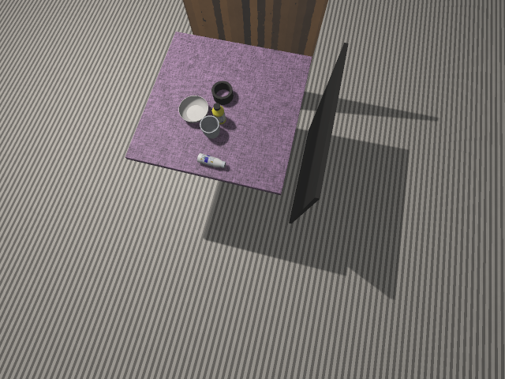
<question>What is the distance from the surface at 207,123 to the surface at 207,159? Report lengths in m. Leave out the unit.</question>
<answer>0.189</answer>
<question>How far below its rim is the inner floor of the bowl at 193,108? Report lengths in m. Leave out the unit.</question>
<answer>0.036</answer>
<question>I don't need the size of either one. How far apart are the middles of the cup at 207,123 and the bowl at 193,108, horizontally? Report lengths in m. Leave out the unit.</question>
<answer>0.130</answer>
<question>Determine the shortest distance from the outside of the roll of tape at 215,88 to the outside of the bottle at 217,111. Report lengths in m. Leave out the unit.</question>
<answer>0.053</answer>
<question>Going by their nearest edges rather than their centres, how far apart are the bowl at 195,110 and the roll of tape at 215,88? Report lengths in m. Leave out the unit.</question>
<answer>0.043</answer>
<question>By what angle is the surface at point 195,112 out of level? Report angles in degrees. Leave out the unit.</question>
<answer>0</answer>
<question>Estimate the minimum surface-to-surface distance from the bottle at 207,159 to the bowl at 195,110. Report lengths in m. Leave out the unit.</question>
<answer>0.154</answer>
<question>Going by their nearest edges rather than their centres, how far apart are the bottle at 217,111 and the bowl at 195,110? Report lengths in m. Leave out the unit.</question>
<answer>0.030</answer>
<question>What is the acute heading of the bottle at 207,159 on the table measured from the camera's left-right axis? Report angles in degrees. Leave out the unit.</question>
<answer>17</answer>
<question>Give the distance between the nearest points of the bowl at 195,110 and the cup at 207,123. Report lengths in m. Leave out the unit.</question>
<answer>0.019</answer>
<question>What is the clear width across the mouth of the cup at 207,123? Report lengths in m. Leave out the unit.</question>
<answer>0.078</answer>
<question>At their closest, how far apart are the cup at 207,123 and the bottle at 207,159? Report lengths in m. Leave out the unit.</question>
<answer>0.087</answer>
